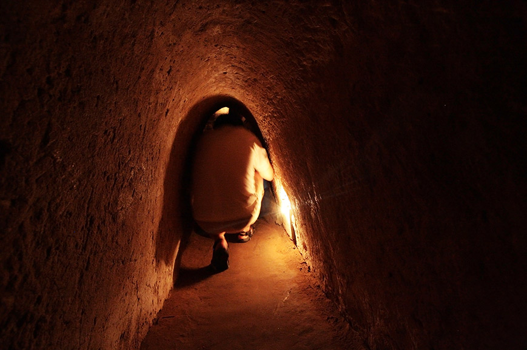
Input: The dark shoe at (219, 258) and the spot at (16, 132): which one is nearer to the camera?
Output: spot at (16, 132)
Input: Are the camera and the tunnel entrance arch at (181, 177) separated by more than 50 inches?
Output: yes
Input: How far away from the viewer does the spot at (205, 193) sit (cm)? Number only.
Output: 180.6
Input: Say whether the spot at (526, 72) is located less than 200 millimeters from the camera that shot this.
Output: no
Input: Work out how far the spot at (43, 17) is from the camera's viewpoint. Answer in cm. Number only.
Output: 64.6
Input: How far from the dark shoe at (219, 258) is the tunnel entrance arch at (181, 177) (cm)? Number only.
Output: 54.0
